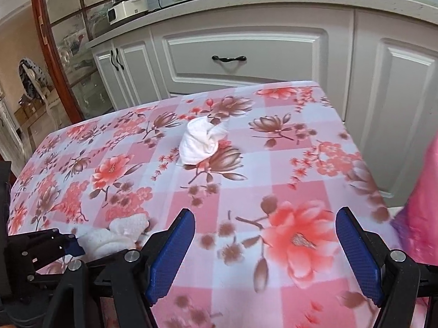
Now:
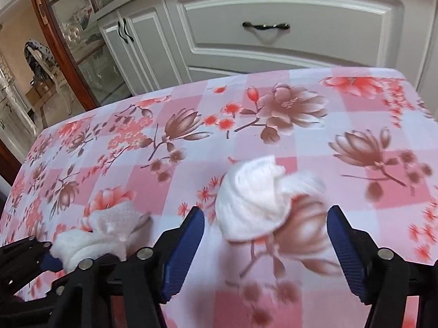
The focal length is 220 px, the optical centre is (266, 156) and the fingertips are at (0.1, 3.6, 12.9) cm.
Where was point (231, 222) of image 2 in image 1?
[185, 151]
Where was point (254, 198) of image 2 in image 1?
[195, 134]
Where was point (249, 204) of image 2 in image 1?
[194, 139]
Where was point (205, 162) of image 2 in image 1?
[177, 136]
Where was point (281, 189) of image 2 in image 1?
[210, 133]
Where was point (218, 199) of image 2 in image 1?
[180, 143]
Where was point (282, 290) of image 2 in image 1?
[210, 188]
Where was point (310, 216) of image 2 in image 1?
[230, 155]
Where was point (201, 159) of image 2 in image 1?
[175, 135]
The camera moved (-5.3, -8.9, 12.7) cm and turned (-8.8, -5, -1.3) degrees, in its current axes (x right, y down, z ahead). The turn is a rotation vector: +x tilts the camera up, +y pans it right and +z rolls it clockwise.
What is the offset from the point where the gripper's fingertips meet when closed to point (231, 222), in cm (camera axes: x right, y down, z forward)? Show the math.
Match in image 1: (185, 151)
Lens distortion: small
With the camera's turn undone = (185, 151) rotated by (8.8, 5, 1.3) degrees = (206, 116)
Disparity in y = 116 - 222 = -106 px
Pixels from centre = 116 - 156 = -40 px
Depth = (focal length * move down - pixels from centre * move ahead) / disparity = (220 * (-8.9) - (-40) * 12.7) / (-106) = (-1958 - (-508)) / (-106) = -1450 / (-106) = 13.7 cm
Right of the camera ~ -2.2 cm
Down from the camera ~ 4.3 cm
Offset = (right, down, depth) - fingertips = (-2.2, 4.3, 13.7) - (0.1, 3.6, 12.9) = (-2.3, 0.7, 0.8) cm
Between the fingers? maybe
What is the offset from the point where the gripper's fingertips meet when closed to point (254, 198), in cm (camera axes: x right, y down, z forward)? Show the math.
Match in image 1: (195, 134)
Lens distortion: small
With the camera's turn undone = (195, 134) rotated by (8.8, 5, 1.3) degrees = (215, 99)
Disparity in y = 99 - 198 = -99 px
Pixels from centre = 99 - 156 = -57 px
Depth = (focal length * move down - pixels from centre * move ahead) / disparity = (220 * (-8.9) - (-57) * 12.7) / (-99) = (-1958 - (-723.9)) / (-99) = -1234.1 / (-99) = 12.5 cm
Right of the camera = (x - centre x) * depth / focal length = (254 - 266) * 12.5 / 220 = -0.7 cm
Down from the camera = (y - centre y) * depth / focal length = (198 - 156) * 12.5 / 220 = 2.4 cm
Offset = (right, down, depth) - fingertips = (-0.7, 2.4, 12.5) - (0.1, 3.6, 12.9) = (-0.8, -1.2, -0.4) cm
Between the fingers? maybe
